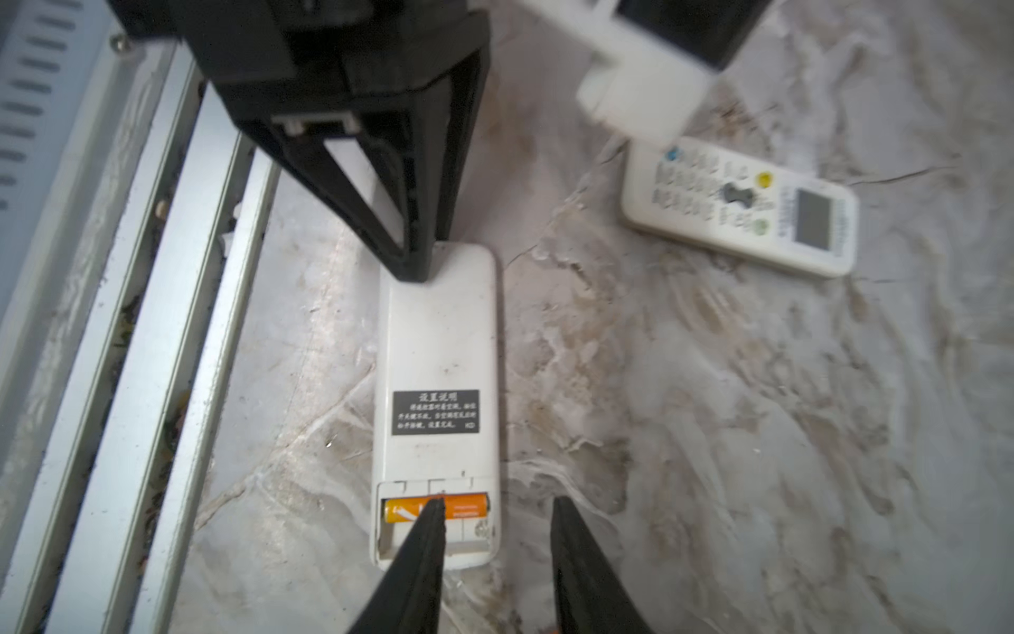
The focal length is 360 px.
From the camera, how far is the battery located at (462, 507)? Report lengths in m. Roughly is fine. 0.15 metres or so.
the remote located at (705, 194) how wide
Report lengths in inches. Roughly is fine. Probably around 2 inches.
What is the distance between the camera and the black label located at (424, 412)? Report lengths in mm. About 152 millimetres from the camera.
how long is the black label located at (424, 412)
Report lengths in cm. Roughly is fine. I'd guess 4 centimetres.
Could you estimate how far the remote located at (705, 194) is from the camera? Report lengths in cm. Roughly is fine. Maybe 18 centimetres.
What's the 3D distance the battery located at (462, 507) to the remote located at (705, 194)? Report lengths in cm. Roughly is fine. roughly 18 centimetres
